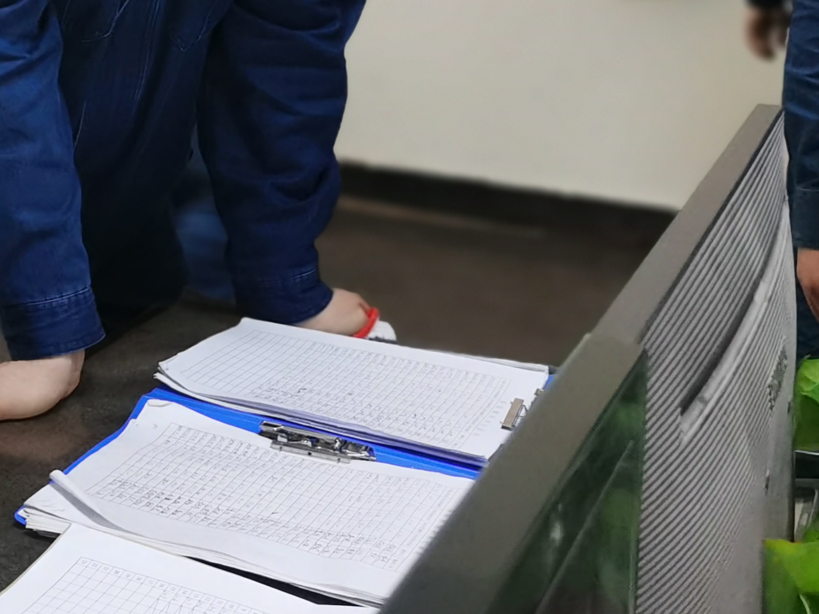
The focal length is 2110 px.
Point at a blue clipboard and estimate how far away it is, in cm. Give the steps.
Pixel: (250, 426)
Opposite edges: (88, 447), (476, 469)
Size in pixels = √((476 − 88)² + (469 − 447)²) = 389 px
Actual size ≈ 25.1 cm
Distance = focal length × actual size / size in pixels = 2110 × 25.1 / 389 = 136.1 cm
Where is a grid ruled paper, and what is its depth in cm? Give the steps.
Pixel: (255, 503)
Opposite edges: (45, 486), (434, 533)
Size in pixels = √((434 − 45)² + (533 − 486)²) = 392 px
Actual size ≈ 23.9 cm
Distance = focal length × actual size / size in pixels = 2110 × 23.9 / 392 = 128.6 cm
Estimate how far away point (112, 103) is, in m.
1.67
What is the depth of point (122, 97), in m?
1.67
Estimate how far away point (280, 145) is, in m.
1.69
